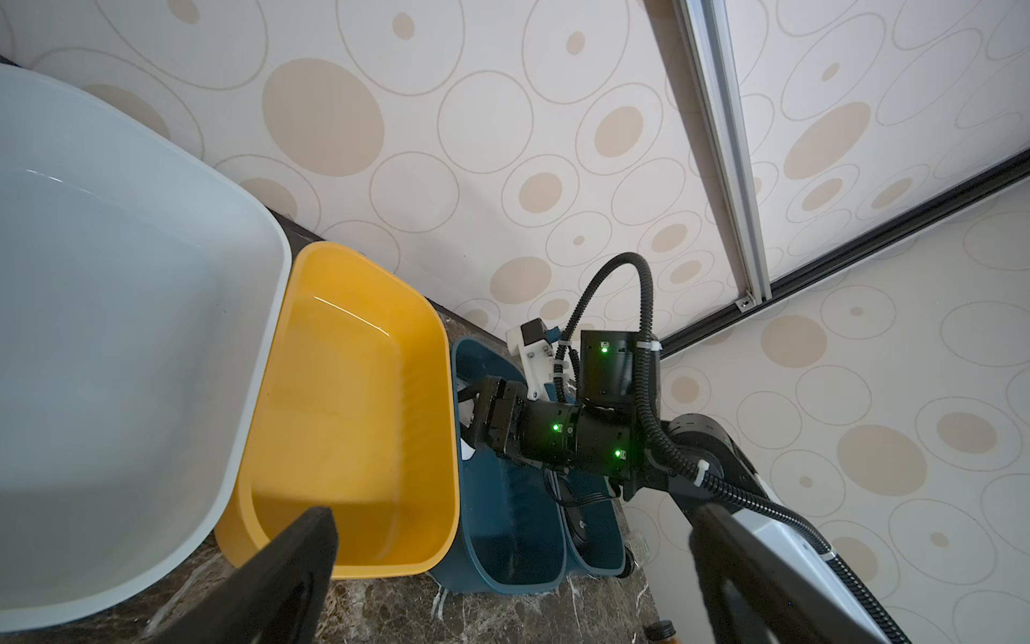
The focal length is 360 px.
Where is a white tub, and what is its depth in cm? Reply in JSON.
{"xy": [145, 256], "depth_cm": 25.0}
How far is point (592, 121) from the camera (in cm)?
40.9
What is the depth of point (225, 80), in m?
0.305
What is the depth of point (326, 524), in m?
0.090
